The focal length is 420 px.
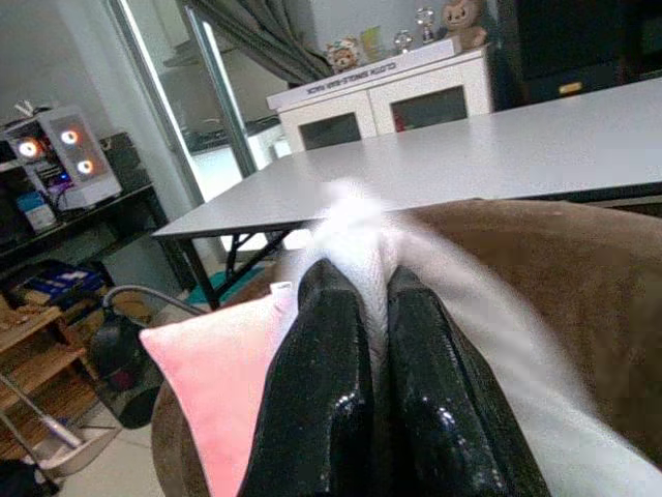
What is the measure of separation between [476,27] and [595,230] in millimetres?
1052

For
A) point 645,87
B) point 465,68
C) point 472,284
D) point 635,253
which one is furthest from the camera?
point 465,68

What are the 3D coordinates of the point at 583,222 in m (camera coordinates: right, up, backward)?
(0.313, 0.027, -0.511)

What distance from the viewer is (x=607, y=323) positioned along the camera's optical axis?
1.514ft

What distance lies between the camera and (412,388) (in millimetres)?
61

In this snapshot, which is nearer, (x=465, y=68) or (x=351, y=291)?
(x=351, y=291)

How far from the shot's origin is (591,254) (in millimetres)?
484

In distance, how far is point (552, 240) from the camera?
515 millimetres

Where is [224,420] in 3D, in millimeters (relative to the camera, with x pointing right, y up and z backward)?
(-127, -214, -505)

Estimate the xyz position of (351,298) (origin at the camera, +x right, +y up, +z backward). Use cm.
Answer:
(0.4, -0.9, -7.3)

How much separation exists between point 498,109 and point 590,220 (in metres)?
0.797

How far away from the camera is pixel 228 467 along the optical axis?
497 mm

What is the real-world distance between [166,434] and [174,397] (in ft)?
0.170

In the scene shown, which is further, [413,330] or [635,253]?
[635,253]

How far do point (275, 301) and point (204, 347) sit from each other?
0.353ft

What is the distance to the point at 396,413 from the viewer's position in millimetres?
65

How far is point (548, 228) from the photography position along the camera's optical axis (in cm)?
52.6

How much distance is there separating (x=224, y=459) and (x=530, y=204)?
0.517m

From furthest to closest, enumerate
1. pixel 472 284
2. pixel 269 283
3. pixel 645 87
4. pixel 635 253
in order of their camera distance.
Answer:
1. pixel 645 87
2. pixel 269 283
3. pixel 635 253
4. pixel 472 284

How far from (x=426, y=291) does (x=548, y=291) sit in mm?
495

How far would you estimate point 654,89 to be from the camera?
87.4cm

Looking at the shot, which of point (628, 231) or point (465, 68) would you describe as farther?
point (465, 68)

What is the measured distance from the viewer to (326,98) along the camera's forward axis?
136.8cm
